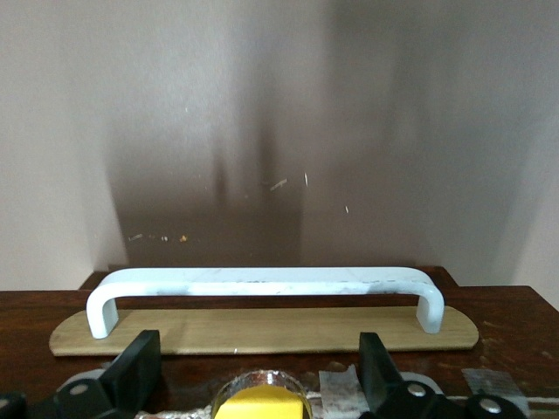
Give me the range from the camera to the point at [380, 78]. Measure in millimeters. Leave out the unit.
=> 258
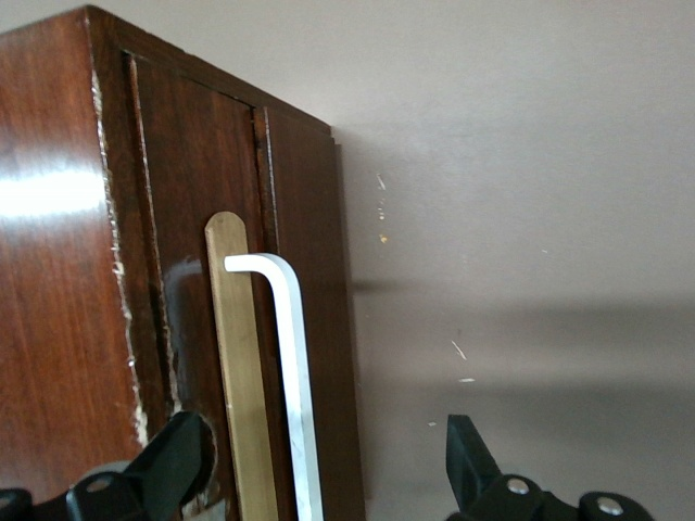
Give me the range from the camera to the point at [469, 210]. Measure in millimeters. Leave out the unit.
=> 305
